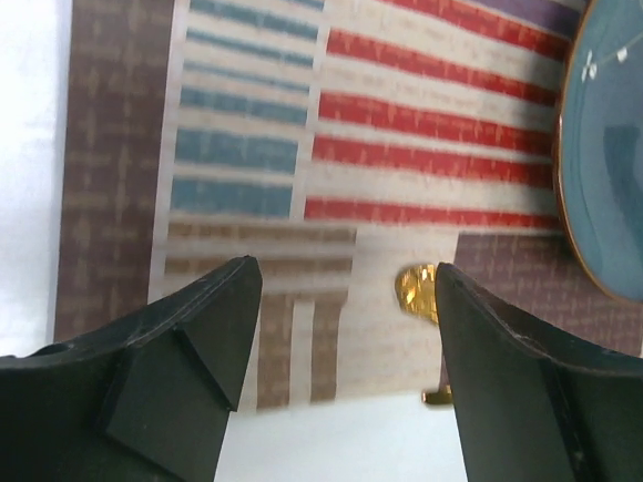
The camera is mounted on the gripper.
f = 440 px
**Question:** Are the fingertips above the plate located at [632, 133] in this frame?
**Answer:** no

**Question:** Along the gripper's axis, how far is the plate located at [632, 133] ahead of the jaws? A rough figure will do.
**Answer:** around 0.12 meters

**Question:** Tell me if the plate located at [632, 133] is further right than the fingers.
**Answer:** yes

